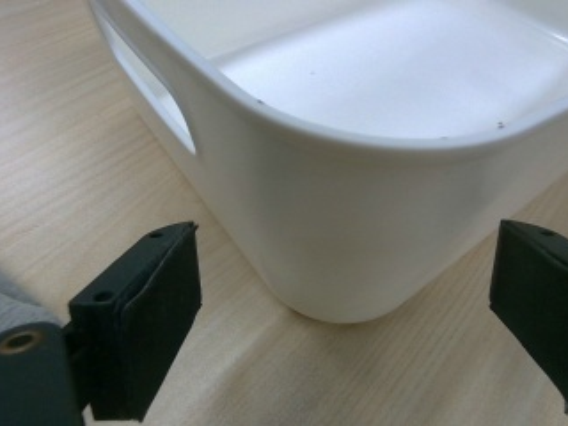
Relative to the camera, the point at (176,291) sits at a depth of 3.4 inches.
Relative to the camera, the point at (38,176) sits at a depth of 7.2 inches.
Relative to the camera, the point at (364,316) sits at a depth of 5.1 inches.
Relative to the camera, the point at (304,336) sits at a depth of 5.3 inches.
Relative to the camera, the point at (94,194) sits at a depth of 7.0 inches.
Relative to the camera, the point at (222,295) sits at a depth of 5.7 inches.
